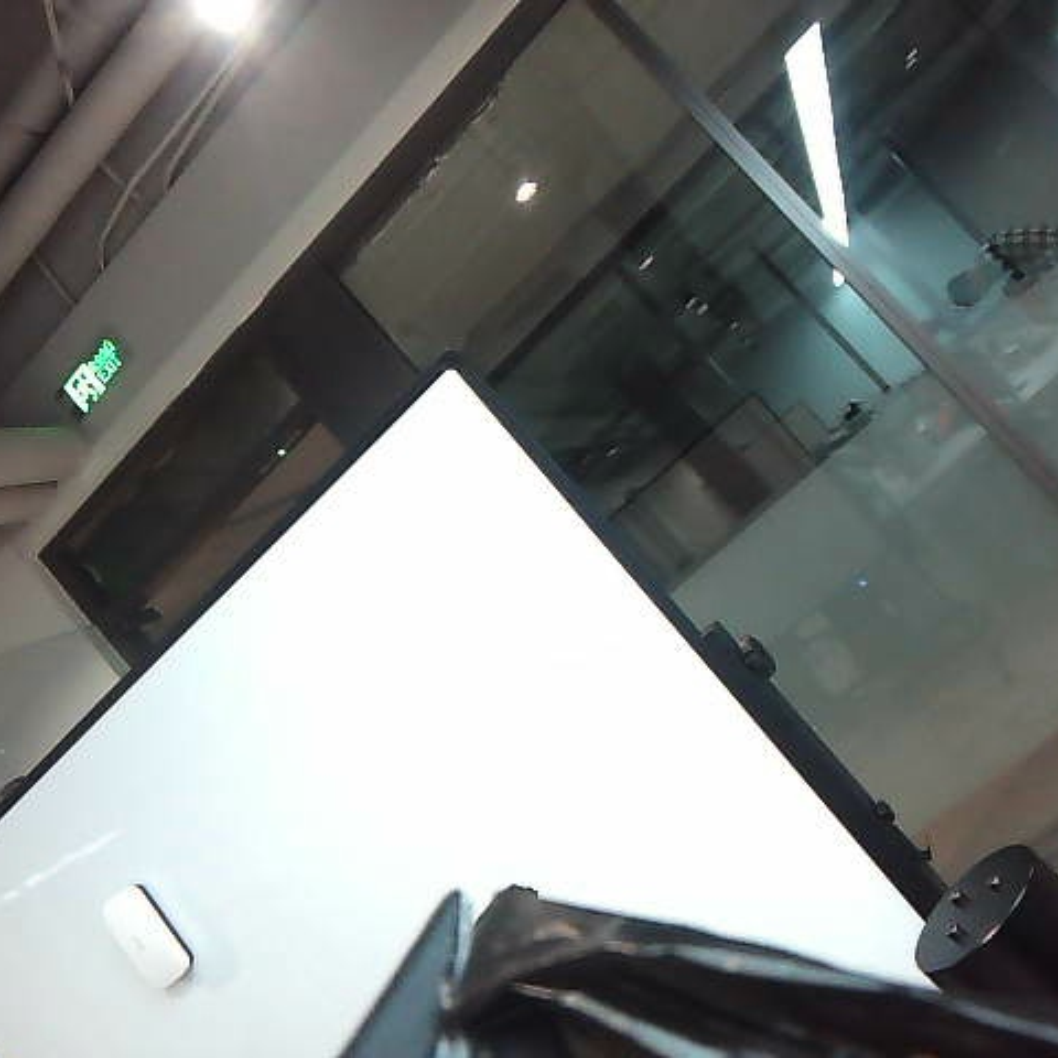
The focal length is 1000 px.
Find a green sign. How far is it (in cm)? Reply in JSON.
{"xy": [93, 375], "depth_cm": 303.9}
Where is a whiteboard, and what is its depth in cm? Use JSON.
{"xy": [435, 699], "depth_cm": 111.3}
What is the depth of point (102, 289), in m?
3.008
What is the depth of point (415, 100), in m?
2.698
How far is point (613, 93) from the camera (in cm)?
295.8
